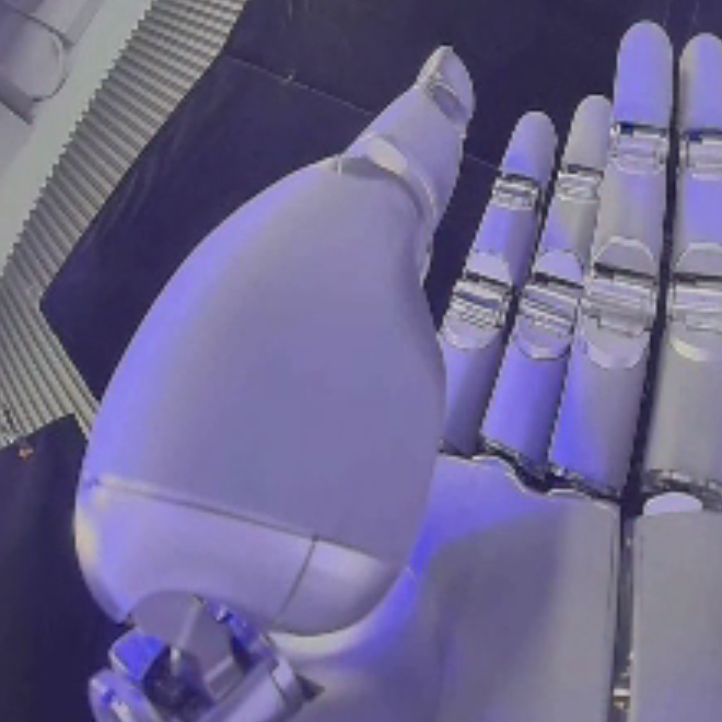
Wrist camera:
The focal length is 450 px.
Question: Does the surface at (14, 172) sit beyond the 290 cm mark from the camera?
A. Yes
B. No
Answer: B

Question: What is the distance between the camera and the surface at (21, 474)?
A. 31.8 cm
B. 75.7 cm
C. 49.1 cm
Answer: B

Question: What is the distance between the camera and the surface at (90, 201)?
A. 53.7 cm
B. 77.1 cm
C. 110.8 cm
Answer: C

Question: Say the depth of the surface at (408, 8).
A. 84.7 cm
B. 183.5 cm
Answer: A

Question: For my depth test, please say which of the surface at (70, 142) and the surface at (100, 247) is the farther object.
A. the surface at (100, 247)
B. the surface at (70, 142)
Answer: B

